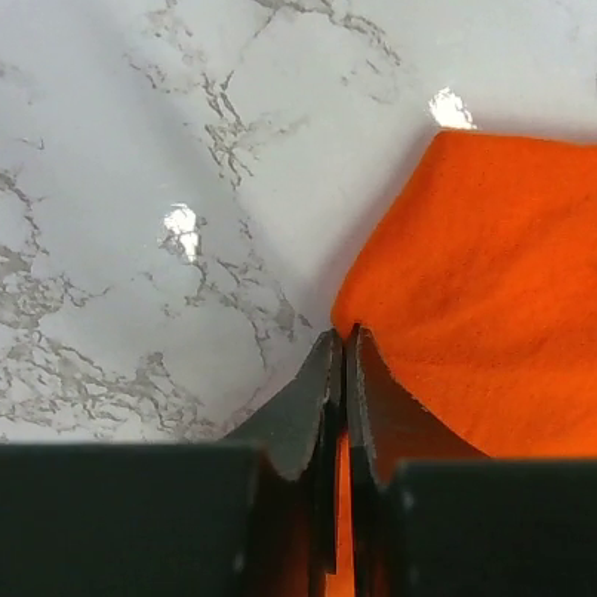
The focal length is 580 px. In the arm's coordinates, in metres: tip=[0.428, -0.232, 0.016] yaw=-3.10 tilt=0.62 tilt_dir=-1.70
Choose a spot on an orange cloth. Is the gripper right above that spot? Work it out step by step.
Orange cloth: at (594, 299)
Spot straight below the gripper: (343, 340)
Offset right in the image ≈ 0.066 m
Offset up in the image ≈ 0.008 m
Image right, in the arm's axes = (cos(yaw), sin(yaw)) = (cos(-3.10), sin(-3.10)) = (-0.999, -0.042)
Image up, in the arm's axes = (-sin(yaw), cos(yaw)) = (0.042, -0.999)
Move = offset right * image right + offset up * image up = 0.066 * (-0.999, -0.042) + 0.008 * (0.042, -0.999) = (-0.066, -0.011) m
New position = tip + move = (0.428, -0.232) + (-0.066, -0.011) = (0.362, -0.243) m
Length of the move = sqrt((-0.066)^2 + (-0.011)^2) = 0.067 m
Lined up (within 0.02 m)? 0.067 >= 0.02, so no
